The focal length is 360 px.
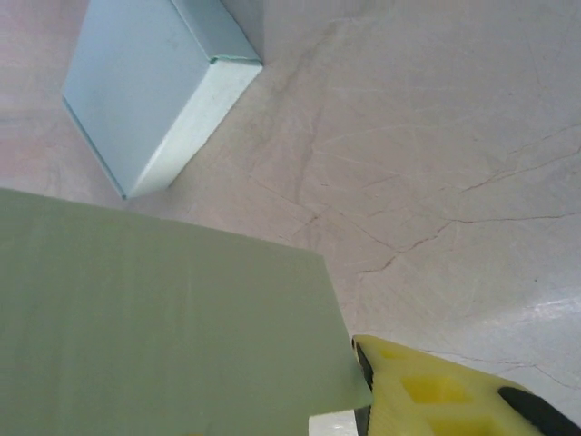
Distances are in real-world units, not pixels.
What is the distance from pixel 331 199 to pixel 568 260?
0.401ft

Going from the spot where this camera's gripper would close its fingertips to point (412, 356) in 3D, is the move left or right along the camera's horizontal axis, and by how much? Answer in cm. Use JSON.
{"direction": "right", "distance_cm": 2.6}

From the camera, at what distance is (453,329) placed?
20.3cm

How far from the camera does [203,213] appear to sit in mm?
297

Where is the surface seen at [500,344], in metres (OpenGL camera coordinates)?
(0.116, -0.068, -0.191)

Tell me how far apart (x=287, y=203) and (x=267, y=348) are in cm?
17.4

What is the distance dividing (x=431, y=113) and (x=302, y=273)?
0.126 metres

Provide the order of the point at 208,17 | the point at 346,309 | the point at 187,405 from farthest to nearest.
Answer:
the point at 346,309
the point at 208,17
the point at 187,405

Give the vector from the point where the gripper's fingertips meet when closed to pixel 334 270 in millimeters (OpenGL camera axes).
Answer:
(31, 1, -146)

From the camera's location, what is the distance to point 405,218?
200mm

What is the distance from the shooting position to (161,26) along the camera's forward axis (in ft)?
0.669

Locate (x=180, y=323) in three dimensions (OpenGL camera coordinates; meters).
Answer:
(-0.020, -0.020, -0.067)

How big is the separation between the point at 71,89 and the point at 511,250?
32.0 centimetres

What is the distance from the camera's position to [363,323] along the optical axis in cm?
23.9

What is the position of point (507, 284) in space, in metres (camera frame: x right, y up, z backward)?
(0.113, -0.033, -0.180)

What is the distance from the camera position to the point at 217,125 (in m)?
0.257

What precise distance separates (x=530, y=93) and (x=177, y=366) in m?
0.172

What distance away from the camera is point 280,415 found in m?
0.067

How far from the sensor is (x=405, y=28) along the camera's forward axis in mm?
170

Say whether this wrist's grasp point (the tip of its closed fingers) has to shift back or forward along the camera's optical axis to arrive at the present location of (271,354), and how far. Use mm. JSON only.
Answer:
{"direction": "back", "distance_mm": 19}

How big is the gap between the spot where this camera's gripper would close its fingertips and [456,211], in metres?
0.131

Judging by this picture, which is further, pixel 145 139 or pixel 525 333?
pixel 145 139

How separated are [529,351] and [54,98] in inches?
18.44

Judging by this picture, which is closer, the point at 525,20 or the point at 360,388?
the point at 360,388

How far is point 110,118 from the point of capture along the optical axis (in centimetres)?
26.0

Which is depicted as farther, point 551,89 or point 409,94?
point 409,94

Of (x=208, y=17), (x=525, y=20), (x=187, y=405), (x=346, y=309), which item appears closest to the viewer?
(x=187, y=405)
